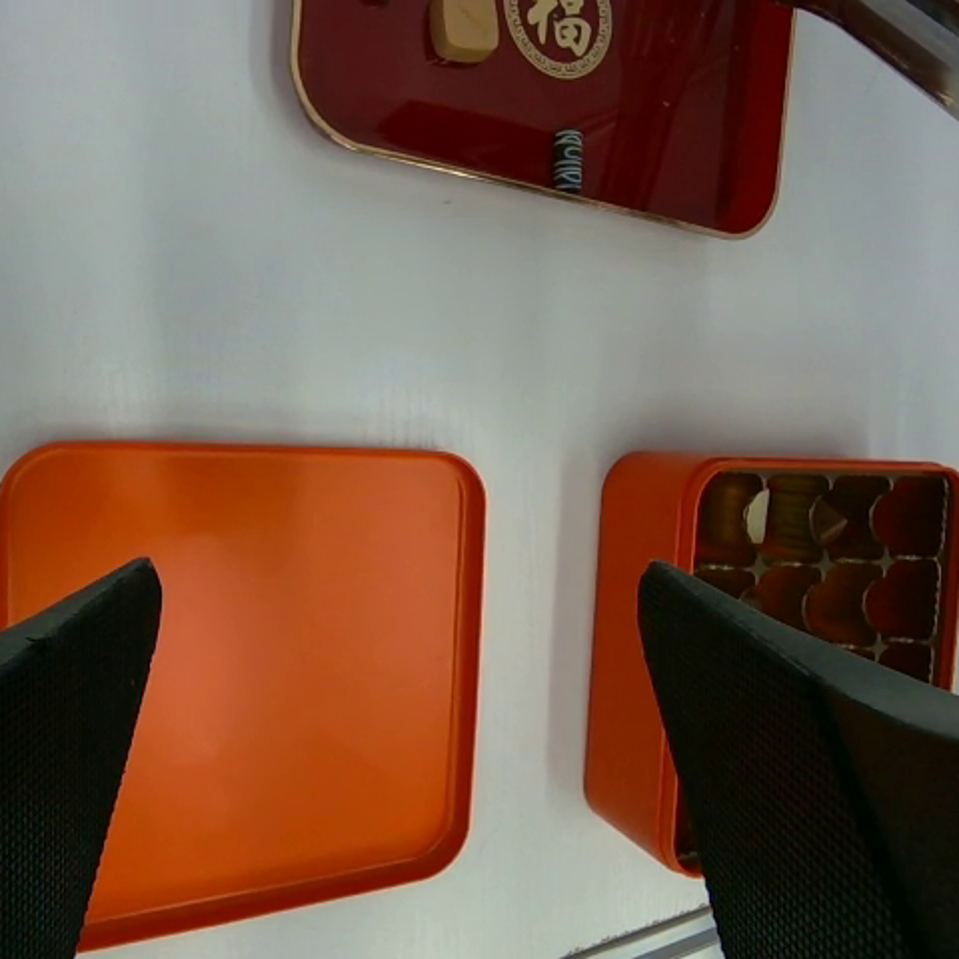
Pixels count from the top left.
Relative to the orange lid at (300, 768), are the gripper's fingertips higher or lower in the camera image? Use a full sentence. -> In the camera image, the gripper's fingertips appear higher than the orange lid at (300, 768).
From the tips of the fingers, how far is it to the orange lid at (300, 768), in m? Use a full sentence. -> Measured from the fingertips, the orange lid at (300, 768) is 0.201 metres away.
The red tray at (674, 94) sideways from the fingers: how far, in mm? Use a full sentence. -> The side offset from the fingertips to the red tray at (674, 94) works out to 127 millimetres right.
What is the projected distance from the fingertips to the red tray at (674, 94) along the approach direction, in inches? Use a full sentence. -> Moving straight along its axis, the tool tip reaches the level of the red tray at (674, 94) after 11.5 inches.
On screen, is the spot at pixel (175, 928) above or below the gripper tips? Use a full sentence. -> The spot at pixel (175, 928) appears below the gripper tips in the frame.
